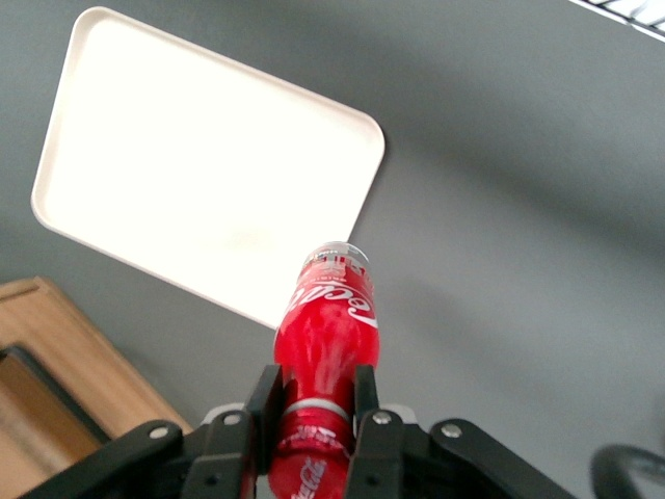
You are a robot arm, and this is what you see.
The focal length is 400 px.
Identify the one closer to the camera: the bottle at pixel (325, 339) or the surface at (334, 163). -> The bottle at pixel (325, 339)
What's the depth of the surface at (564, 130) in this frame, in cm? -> ~42.7 cm
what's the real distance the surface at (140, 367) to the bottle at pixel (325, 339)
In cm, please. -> ~45.6 cm
